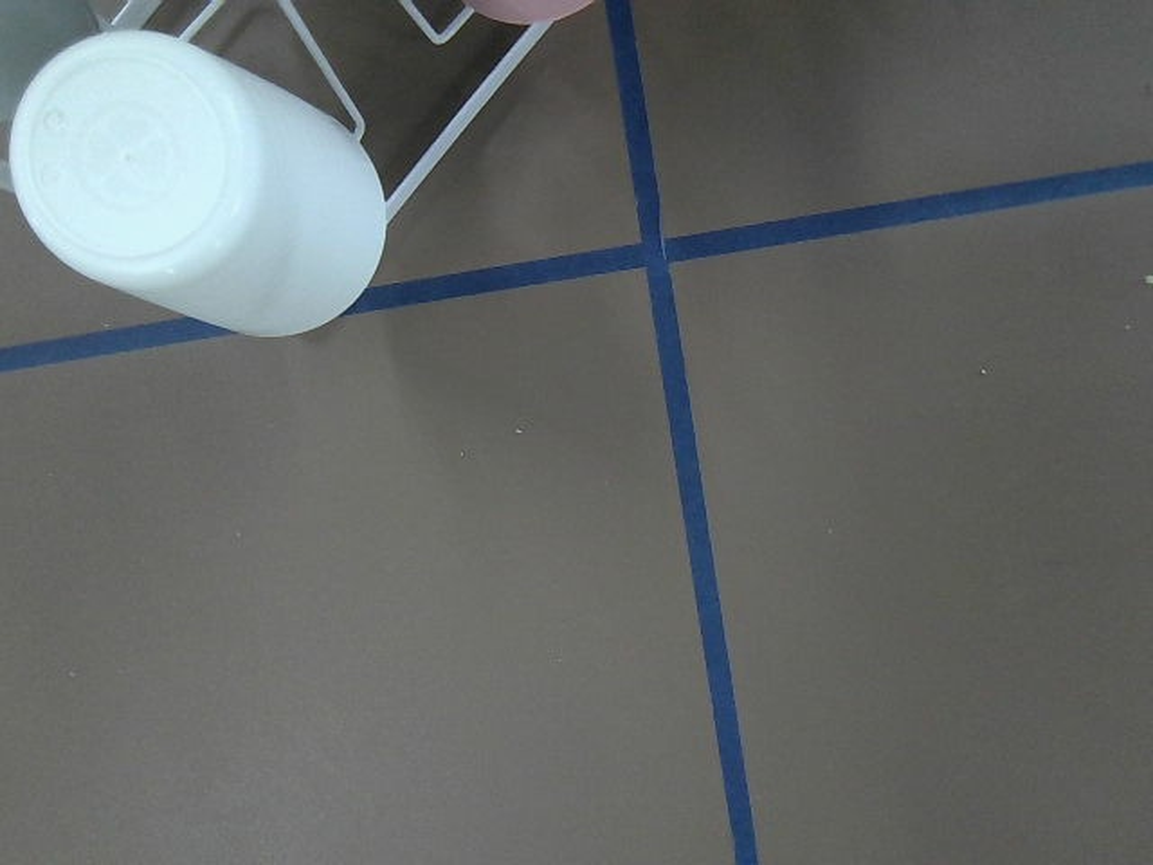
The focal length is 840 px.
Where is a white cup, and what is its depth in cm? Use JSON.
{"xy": [182, 181], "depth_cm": 18.5}
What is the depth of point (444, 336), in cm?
34.7
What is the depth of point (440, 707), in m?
0.359
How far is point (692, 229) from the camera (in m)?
0.341
